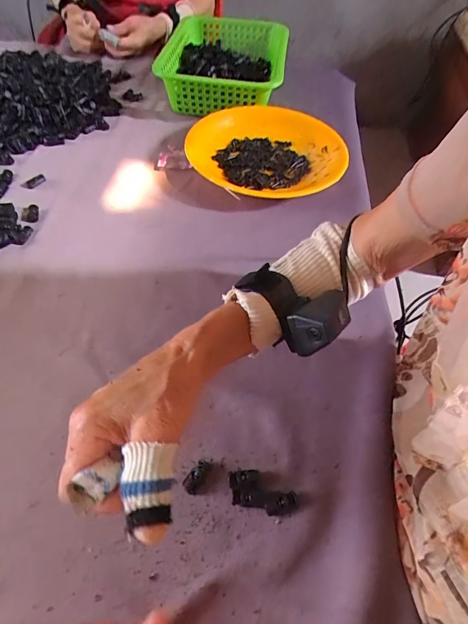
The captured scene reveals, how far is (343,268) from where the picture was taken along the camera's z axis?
340 millimetres

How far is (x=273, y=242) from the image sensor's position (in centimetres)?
51.2

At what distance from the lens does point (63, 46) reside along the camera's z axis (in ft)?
2.633

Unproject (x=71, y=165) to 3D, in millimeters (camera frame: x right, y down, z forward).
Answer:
(-266, -240, 612)

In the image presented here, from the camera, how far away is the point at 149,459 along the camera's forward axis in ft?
0.661

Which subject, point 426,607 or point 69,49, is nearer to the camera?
point 426,607

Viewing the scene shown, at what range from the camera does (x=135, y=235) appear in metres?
0.498

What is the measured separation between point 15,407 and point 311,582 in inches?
11.85

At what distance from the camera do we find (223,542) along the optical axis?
29.7cm

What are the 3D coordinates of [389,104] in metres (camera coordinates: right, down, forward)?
(0.658, -0.881, 1.587)

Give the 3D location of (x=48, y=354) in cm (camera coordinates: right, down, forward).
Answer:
(-19.3, 4.4, 38.8)

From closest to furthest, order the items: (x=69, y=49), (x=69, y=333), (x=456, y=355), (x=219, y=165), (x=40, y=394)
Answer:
(x=456, y=355), (x=40, y=394), (x=69, y=333), (x=219, y=165), (x=69, y=49)

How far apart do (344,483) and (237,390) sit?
0.125 metres

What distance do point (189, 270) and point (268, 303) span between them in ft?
0.667

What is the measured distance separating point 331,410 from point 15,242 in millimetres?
429

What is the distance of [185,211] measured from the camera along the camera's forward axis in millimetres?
537

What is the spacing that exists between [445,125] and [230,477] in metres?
1.618

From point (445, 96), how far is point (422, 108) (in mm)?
100

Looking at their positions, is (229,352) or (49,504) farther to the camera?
(49,504)

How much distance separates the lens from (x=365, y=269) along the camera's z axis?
341 mm

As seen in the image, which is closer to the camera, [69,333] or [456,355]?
[456,355]

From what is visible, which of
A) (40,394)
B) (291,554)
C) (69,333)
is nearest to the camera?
(291,554)

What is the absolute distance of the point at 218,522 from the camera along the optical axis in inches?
12.00
